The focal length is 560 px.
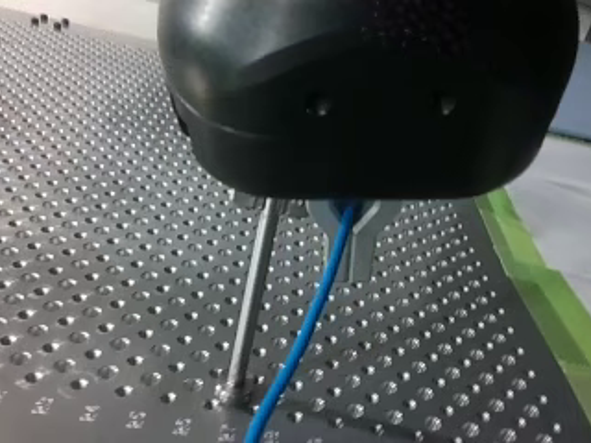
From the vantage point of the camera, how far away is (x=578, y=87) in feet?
3.37

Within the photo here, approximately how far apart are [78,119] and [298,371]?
0.35 m

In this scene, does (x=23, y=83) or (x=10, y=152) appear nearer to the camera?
(x=10, y=152)

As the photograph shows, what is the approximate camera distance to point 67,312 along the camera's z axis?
0.29 m

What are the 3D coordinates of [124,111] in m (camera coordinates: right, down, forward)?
(-0.166, -0.107, 0.556)

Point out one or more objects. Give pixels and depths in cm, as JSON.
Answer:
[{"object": "plain thin metal post", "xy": [250, 296], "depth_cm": 23.8}]

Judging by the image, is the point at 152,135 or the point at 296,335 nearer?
the point at 296,335

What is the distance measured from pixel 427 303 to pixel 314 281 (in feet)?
0.25

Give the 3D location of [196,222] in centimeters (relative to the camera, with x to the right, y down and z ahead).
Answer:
(-7.0, 0.1, 40.0)

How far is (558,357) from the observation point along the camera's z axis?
0.35 metres

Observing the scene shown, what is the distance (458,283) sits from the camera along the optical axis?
401mm

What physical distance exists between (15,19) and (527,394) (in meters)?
0.76

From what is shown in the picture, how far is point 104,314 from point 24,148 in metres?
0.21

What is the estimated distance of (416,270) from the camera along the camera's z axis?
1.330 ft

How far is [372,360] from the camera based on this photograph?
309mm

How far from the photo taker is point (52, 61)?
0.64 m

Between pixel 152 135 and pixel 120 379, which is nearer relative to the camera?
pixel 120 379

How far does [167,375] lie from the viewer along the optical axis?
27.0 centimetres
